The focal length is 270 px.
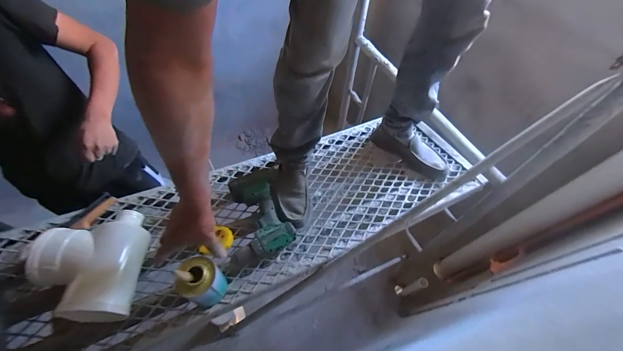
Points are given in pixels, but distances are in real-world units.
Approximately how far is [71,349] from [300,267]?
1.596ft

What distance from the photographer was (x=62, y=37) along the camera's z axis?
2.335ft

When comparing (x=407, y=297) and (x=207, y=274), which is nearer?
(x=207, y=274)

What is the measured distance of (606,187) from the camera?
937 millimetres

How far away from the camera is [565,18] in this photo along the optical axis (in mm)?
1085

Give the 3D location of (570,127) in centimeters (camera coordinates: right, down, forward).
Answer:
(60.1, -11.1, 62.8)

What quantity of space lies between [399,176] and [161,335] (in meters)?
0.736

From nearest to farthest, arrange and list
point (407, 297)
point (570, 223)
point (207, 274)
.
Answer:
point (207, 274) → point (570, 223) → point (407, 297)

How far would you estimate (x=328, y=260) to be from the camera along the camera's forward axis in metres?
0.685

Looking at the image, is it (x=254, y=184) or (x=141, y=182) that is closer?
(x=254, y=184)

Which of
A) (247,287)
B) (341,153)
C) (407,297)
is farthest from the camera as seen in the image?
(407,297)

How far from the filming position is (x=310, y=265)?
0.673m

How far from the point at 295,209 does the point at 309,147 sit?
167 millimetres

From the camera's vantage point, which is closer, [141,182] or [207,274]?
[207,274]

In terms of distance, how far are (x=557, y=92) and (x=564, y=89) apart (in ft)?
0.081

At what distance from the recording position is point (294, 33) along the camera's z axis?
0.472m

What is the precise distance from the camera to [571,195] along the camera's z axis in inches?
41.05

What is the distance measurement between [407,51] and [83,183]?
3.489 feet

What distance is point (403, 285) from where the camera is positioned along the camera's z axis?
1.778m

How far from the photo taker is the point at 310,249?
693 millimetres

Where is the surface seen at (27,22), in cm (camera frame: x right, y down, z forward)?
(-74.9, -40.3, 71.6)

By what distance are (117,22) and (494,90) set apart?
174.4cm

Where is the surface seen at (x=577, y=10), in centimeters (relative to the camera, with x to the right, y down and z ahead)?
(103.7, -64.2, 105.6)
